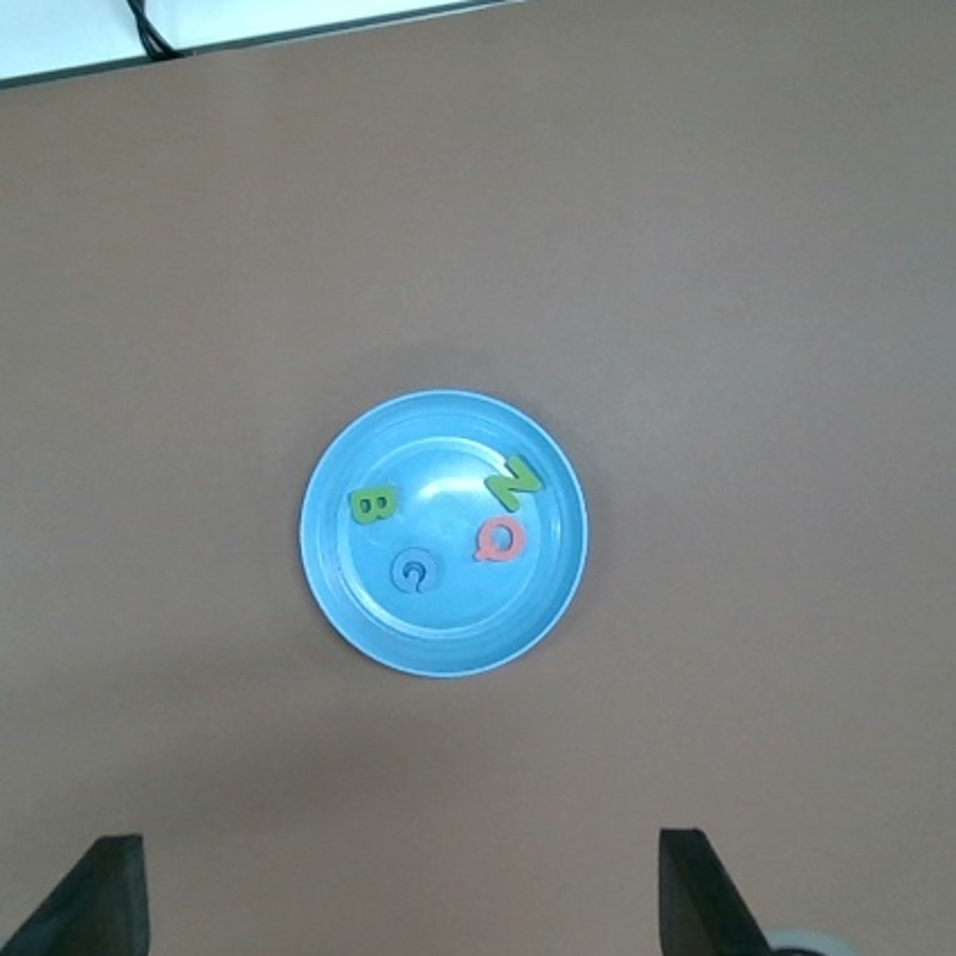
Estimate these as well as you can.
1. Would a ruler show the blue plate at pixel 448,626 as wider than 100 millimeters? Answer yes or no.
Yes.
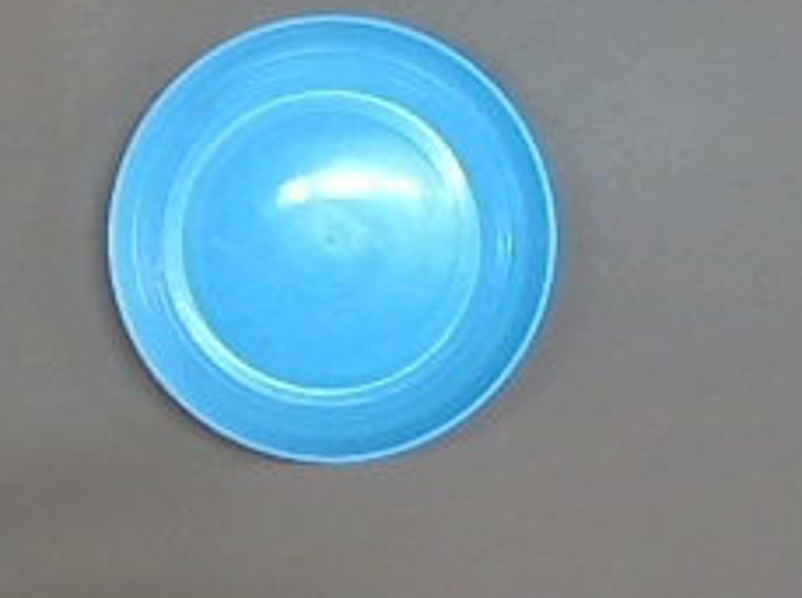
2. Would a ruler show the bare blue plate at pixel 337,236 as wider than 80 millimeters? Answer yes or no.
Yes.
